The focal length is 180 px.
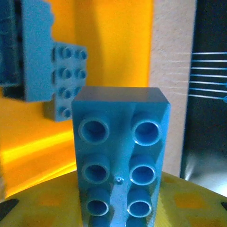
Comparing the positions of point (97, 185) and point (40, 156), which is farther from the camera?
point (40, 156)

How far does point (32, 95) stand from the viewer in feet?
0.39

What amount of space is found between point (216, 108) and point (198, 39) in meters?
0.18

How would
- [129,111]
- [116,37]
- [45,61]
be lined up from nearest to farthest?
[129,111], [45,61], [116,37]

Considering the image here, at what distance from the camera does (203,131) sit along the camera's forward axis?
510 millimetres

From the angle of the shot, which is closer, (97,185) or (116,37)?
(97,185)

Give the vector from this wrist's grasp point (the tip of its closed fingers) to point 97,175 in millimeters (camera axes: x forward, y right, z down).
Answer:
(-22, -9, -10)

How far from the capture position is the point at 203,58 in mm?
465

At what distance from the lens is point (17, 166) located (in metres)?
0.14

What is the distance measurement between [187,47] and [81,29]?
336 mm

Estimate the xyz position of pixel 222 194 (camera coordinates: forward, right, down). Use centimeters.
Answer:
(51.9, 31.3, 23.1)

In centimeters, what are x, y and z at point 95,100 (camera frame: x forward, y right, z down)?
(6.1, -0.6, -0.4)

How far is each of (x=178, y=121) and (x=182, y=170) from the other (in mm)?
211

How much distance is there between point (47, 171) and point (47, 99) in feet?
0.18

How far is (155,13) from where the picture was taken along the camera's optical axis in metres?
0.28

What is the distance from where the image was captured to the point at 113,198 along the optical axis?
0.251 ft

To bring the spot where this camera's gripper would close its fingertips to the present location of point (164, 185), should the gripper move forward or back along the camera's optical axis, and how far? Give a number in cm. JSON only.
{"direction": "back", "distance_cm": 2.0}

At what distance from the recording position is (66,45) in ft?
0.47

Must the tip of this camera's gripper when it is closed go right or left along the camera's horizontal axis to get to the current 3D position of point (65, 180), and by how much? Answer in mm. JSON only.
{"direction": "left", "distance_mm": 23}

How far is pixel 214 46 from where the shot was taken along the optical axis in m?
0.44

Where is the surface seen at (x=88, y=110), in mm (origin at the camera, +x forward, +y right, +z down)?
(62, -8, -1)

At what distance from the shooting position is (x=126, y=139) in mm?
66

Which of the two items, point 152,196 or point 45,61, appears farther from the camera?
point 45,61

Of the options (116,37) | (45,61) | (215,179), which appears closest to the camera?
(45,61)

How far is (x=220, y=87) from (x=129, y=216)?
472mm

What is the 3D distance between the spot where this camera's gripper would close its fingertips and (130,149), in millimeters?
34
